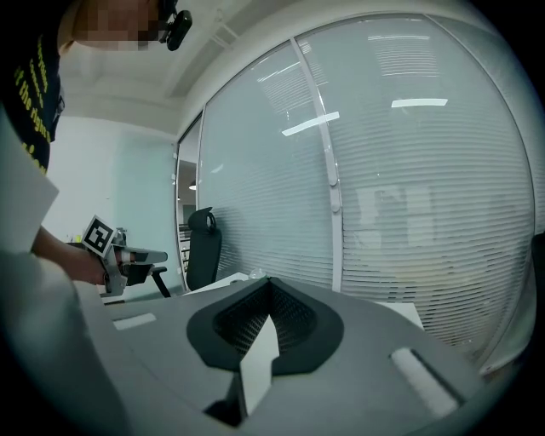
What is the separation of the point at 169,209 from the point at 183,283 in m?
1.137

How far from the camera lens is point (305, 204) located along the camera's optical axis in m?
0.521

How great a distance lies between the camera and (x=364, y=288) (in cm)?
38.0

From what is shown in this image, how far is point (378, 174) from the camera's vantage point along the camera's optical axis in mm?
353

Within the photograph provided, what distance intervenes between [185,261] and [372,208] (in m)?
2.368

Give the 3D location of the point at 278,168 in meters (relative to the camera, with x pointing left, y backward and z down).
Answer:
(-0.033, -0.587, -0.227)

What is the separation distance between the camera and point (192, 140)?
5.077 ft

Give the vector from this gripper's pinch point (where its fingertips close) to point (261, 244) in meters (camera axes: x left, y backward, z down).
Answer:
(0.050, -0.562, 0.100)

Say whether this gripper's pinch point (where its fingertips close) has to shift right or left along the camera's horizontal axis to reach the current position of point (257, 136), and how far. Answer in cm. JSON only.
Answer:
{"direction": "left", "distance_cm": 7.3}

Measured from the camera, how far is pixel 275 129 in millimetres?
588

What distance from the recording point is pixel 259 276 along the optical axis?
0.404m

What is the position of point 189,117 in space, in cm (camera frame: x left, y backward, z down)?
(115.7, -135.6, -138.1)

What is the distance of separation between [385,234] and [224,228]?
2.865ft

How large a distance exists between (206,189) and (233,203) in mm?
389

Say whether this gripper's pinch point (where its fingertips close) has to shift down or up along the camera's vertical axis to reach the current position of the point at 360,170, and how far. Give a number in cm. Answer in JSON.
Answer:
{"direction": "up", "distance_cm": 21.3}

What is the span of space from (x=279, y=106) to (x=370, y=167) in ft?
1.809

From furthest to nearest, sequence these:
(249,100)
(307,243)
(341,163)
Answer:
(249,100)
(307,243)
(341,163)

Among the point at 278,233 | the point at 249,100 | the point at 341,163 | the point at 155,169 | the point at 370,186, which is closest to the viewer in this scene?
the point at 370,186

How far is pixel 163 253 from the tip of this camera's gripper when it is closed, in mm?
288

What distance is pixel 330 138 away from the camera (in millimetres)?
436

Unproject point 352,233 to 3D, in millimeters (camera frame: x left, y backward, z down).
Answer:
(-287, -414, 63)

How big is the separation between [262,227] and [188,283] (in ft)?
2.627

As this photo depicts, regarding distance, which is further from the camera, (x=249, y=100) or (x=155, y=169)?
(x=155, y=169)

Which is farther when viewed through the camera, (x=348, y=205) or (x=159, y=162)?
(x=159, y=162)

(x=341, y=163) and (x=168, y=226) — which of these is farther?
(x=168, y=226)

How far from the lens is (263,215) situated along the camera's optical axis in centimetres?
65.1

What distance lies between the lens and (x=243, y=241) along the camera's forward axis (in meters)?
0.743
